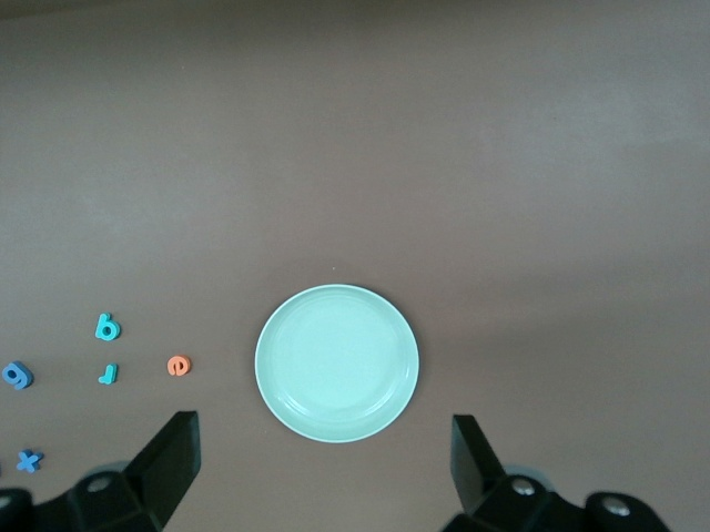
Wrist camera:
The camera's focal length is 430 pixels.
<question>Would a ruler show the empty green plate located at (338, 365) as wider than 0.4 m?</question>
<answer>no</answer>
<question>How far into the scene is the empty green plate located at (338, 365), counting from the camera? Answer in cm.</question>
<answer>That's 54 cm.</answer>
